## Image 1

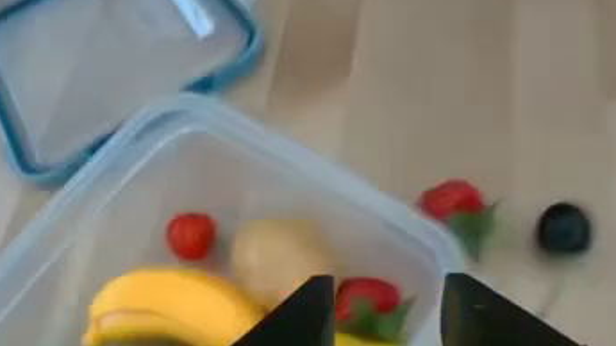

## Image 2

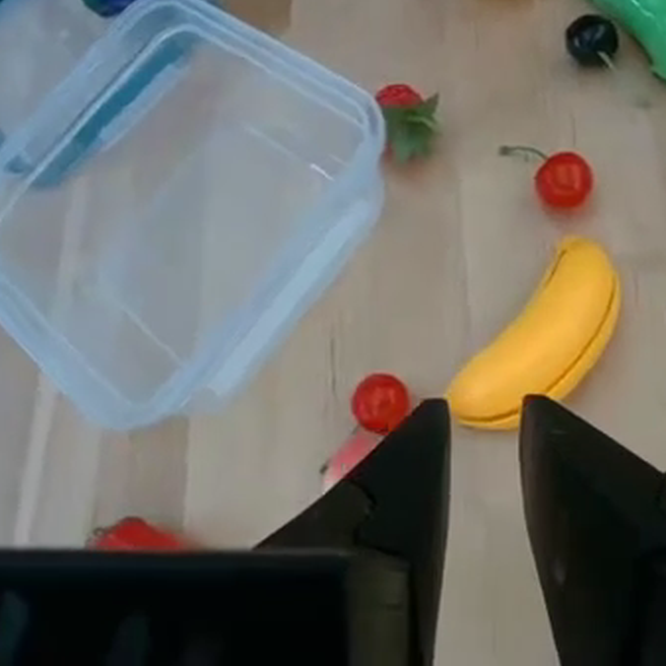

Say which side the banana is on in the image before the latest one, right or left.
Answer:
left
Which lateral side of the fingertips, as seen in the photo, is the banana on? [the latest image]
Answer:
right
